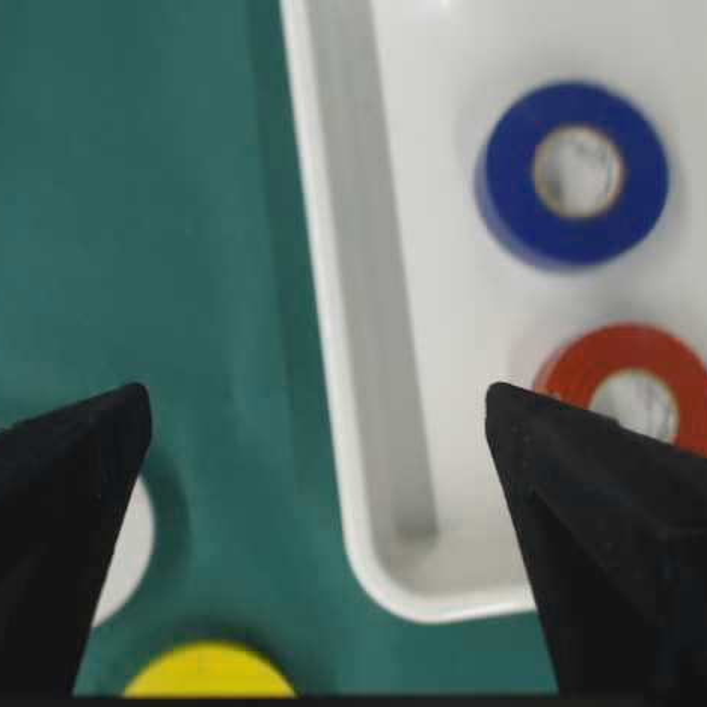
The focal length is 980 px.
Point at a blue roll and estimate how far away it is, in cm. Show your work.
Pixel: (569, 237)
Edge pixels: (525, 97), (626, 249)
Span in pixels = √((626 − 525)² + (249 − 97)²) = 182 px
Actual span ≈ 7.1 cm
Depth = focal length × actual span ÷ span in pixels = 980 × 7.1 ÷ 182 = 38.2 cm
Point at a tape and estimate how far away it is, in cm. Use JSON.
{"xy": [665, 398], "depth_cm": 38.2}
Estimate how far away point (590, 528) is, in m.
0.108
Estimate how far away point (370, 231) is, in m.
0.387
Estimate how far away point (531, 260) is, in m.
0.389
